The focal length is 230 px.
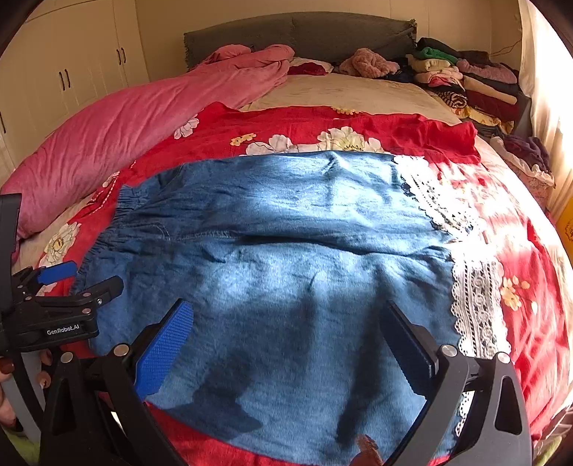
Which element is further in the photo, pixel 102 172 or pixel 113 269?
pixel 102 172

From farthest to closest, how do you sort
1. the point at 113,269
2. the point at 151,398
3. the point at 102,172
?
the point at 102,172 → the point at 113,269 → the point at 151,398

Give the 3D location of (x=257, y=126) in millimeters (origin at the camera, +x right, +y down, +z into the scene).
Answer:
(-66, -243, 479)

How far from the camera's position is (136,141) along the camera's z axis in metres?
0.46

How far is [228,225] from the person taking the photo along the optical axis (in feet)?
0.76

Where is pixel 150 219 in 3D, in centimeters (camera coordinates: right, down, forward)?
(-17.6, -1.8, 25.9)

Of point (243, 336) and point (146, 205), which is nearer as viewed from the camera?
point (243, 336)

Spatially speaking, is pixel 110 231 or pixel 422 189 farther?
pixel 422 189

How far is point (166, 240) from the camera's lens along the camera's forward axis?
0.766ft

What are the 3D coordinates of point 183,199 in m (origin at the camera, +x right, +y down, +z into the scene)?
(-0.133, -0.044, 0.270)

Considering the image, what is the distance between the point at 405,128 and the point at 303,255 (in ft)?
1.35

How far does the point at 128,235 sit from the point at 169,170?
0.470 ft

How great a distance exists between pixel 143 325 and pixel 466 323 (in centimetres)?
31.4

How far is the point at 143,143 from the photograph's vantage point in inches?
18.87

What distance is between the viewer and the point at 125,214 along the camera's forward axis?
28.1 centimetres

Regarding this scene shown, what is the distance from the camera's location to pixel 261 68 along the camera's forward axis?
102.7 cm

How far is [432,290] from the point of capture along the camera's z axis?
0.578 ft

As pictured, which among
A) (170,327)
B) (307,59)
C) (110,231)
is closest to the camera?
(170,327)

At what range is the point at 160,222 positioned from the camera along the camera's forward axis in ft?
0.83

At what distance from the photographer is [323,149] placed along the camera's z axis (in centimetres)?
38.5

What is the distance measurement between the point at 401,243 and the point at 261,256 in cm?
14.2

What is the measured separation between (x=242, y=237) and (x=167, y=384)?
0.17m

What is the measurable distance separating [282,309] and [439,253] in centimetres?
16.8
